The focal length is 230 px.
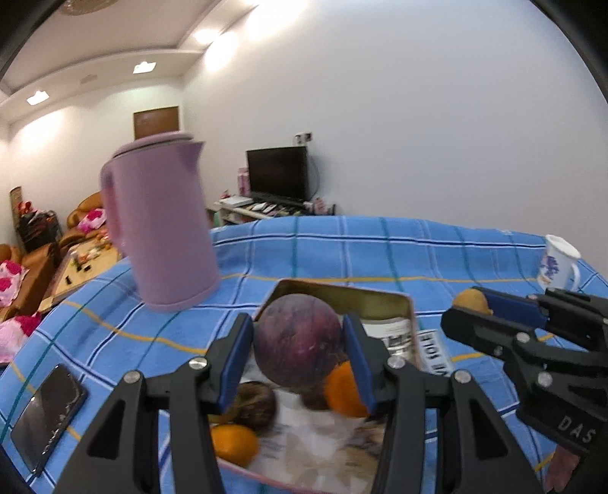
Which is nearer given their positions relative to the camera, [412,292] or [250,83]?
[412,292]

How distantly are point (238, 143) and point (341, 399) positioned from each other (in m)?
2.77

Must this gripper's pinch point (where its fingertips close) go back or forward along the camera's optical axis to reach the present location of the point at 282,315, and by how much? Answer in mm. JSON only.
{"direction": "back", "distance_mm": 23}

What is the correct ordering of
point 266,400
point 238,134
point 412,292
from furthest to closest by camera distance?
1. point 238,134
2. point 412,292
3. point 266,400

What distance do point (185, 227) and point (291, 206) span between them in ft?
5.43

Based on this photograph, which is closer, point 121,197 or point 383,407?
point 383,407

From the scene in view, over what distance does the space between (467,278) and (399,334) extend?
0.21 meters

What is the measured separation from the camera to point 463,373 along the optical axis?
0.06 metres

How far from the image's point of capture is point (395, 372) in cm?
7.0

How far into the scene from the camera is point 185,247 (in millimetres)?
274

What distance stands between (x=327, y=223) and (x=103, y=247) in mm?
1960

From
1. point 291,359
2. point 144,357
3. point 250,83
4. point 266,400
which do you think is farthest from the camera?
point 250,83

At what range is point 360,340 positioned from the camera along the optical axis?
3.65 inches

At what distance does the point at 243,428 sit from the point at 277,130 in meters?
2.21

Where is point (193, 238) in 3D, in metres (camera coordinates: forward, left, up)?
(0.281, 0.136, 0.029)

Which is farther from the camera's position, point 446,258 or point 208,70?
point 208,70

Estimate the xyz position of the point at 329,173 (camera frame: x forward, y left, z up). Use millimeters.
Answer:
(1687, -245, 664)

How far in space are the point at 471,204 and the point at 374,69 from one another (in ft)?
3.48

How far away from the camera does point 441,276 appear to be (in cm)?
33.1

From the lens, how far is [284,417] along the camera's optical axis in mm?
157

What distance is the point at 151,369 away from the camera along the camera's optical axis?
186mm

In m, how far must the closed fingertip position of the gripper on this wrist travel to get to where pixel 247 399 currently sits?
0.08

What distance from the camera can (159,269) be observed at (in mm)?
262

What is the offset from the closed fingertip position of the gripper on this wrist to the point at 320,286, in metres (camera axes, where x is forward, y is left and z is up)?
(0.125, -0.025, 0.006)

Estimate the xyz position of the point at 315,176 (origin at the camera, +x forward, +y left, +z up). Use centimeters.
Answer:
(179.8, -14.2, 67.7)

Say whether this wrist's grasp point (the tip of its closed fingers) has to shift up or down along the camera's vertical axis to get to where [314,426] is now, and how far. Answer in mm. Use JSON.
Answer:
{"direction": "down", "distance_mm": 97}

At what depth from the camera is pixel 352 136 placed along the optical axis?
1432 mm
